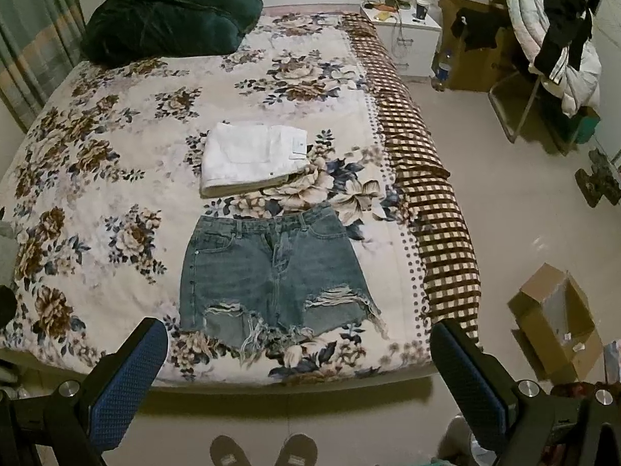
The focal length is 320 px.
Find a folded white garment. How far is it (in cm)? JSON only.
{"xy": [253, 157], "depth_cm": 88.2}
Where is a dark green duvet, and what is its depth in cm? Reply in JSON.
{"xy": [171, 17], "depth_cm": 118.2}
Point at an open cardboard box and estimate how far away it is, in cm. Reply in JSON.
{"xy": [556, 322], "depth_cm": 90.3}
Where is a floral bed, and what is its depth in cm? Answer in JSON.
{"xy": [108, 170], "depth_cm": 93.4}
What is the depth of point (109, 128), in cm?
104.4
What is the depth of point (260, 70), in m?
1.179
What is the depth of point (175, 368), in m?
0.661
